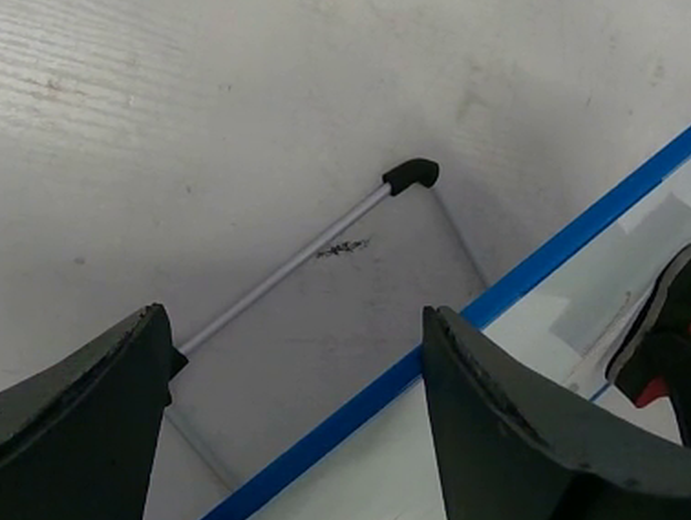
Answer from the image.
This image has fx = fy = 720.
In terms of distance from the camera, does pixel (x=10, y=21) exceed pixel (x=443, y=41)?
No
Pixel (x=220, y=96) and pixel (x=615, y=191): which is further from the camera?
Pixel (x=220, y=96)
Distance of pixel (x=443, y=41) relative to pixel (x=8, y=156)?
Around 18.6 centimeters
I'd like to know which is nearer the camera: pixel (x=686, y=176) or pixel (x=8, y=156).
Pixel (x=686, y=176)
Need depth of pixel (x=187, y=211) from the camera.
Around 27.6 centimeters
